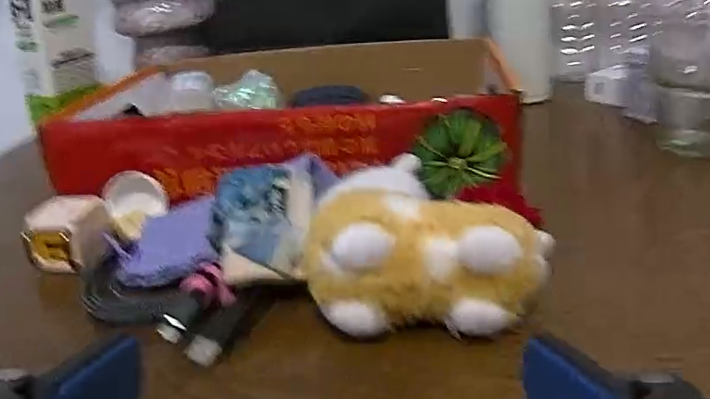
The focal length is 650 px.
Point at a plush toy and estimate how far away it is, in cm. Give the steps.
Location: (420, 259)
Opposite edges: (314, 210), (519, 323)
Apparent size = sqrt((519 - 314)^2 + (323 - 210)^2) = 234 px
Actual size ≈ 10.0 cm
Depth = focal length * actual size / apparent size = 650 * 10.0 / 234 = 27.8 cm
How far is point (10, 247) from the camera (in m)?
0.40
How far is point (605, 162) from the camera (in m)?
0.45
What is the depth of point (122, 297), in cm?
31.6
